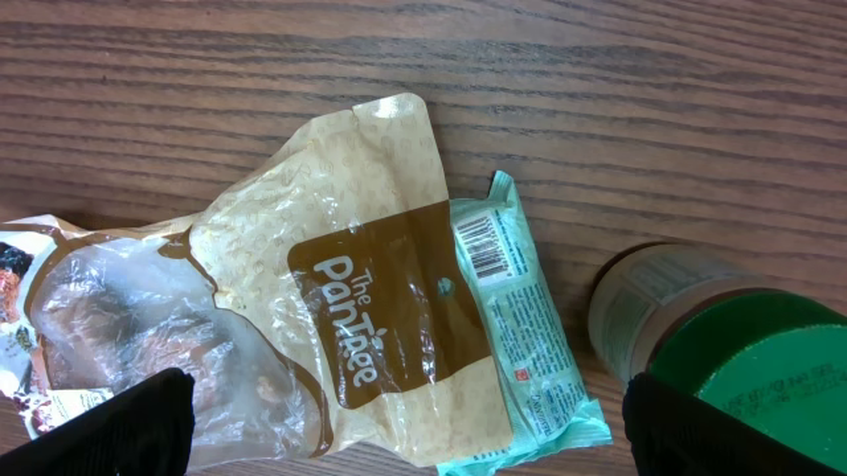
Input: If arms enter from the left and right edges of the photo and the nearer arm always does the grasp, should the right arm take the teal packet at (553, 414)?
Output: yes
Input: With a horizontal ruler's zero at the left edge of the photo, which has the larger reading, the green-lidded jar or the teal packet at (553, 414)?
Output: the green-lidded jar
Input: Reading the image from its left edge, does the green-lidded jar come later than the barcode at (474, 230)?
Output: yes
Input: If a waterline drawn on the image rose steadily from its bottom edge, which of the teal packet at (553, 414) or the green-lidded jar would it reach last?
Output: the green-lidded jar
